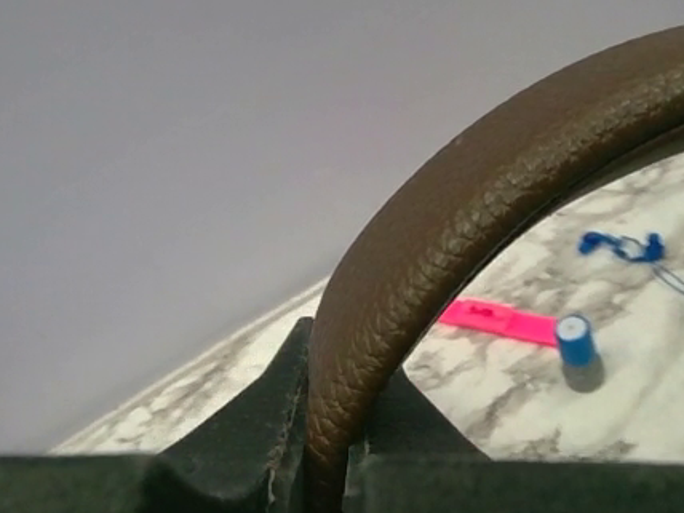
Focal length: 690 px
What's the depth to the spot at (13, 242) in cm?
62.2 cm

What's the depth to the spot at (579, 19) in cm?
69.1 cm

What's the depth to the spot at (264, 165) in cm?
66.3 cm

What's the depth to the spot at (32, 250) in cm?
63.2 cm

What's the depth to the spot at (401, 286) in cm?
8.1 cm

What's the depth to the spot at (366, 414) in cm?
8.6 cm

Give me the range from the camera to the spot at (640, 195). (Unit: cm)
65.3 cm

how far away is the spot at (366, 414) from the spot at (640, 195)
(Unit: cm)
64.0 cm

